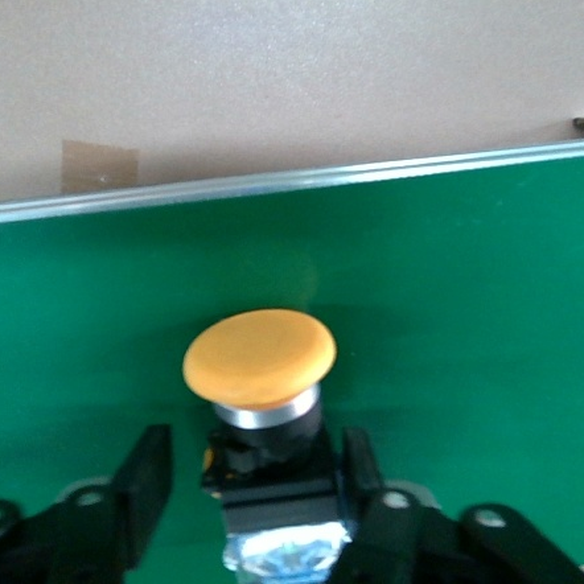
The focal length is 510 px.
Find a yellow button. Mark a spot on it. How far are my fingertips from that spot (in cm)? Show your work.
Where the fingertips would meet: pixel (259, 455), depth ≈ 16.4 cm
Yellow button: pixel (255, 360), depth ≈ 12.9 cm
Forward = object depth − fingertip depth = 12.9 − 16.4 = -3.5 cm
Right of the fingertips ≈ 0.1 cm
Down from the fingertips ≈ -3.7 cm
Distance = √(forward² + right² + down²) = √((-3.5)² + 0.1² + (-3.7)²) = 5.1 cm
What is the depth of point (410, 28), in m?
0.188
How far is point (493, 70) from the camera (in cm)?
19.4
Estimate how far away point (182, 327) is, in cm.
14.5
